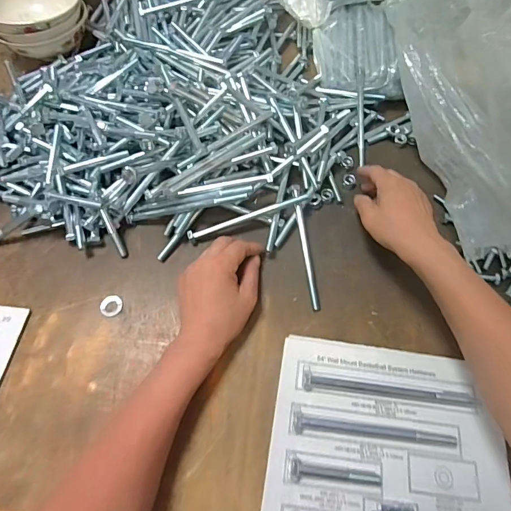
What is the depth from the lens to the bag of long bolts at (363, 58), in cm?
63.0
